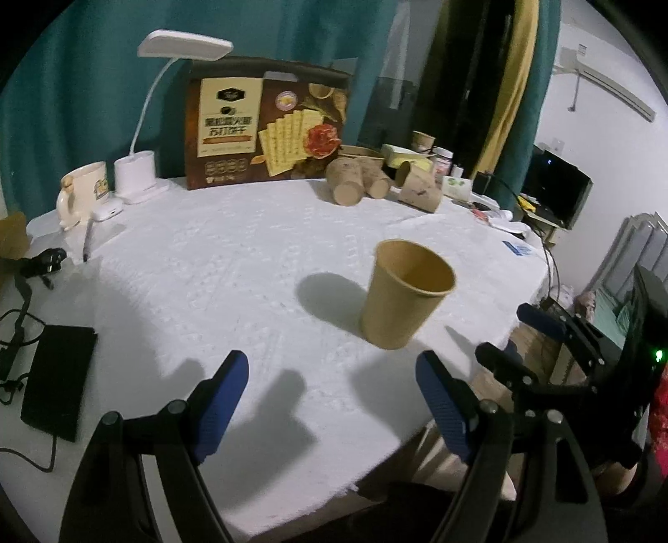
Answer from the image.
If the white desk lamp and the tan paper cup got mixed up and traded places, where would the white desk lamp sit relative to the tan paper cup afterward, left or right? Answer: right
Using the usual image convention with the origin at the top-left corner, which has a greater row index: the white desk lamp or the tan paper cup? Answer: the tan paper cup
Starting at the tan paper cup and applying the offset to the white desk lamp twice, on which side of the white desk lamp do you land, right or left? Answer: left
